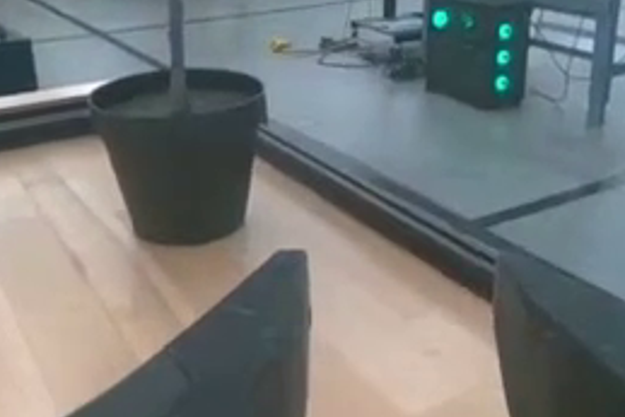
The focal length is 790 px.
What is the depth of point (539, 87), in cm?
373.2
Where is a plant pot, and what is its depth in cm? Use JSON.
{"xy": [184, 155], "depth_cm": 50.4}
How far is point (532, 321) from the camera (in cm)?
9.1
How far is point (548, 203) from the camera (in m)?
2.622
